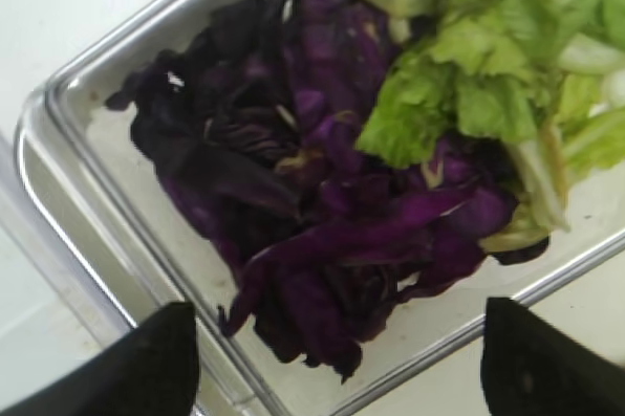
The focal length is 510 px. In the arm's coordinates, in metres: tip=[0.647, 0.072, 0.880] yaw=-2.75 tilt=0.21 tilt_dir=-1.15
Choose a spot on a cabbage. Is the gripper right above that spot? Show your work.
Cabbage: pixel (324, 231)
Where the gripper would land: (338, 271)
Offset right in the picture: about -0.004 m
Offset up in the picture: about 0.017 m
Picture right, in the arm's axes = (cos(yaw), sin(yaw)) = (cos(-2.75), sin(-2.75)) = (-0.924, -0.382)
Picture up, in the arm's axes = (-sin(yaw), cos(yaw)) = (0.382, -0.924)
Move = offset right * picture right + offset up * picture up = -0.004 * (-0.924, -0.382) + 0.017 * (0.382, -0.924) = (0.010, -0.014) m
New position = tip + move = (0.647, 0.072) + (0.010, -0.014) = (0.657, 0.058) m
Length of the move = sqrt(0.010^2 + (-0.014)^2) = 0.017 m
Lined up (within 0.02 m)? 0.017 < 0.02, so yes
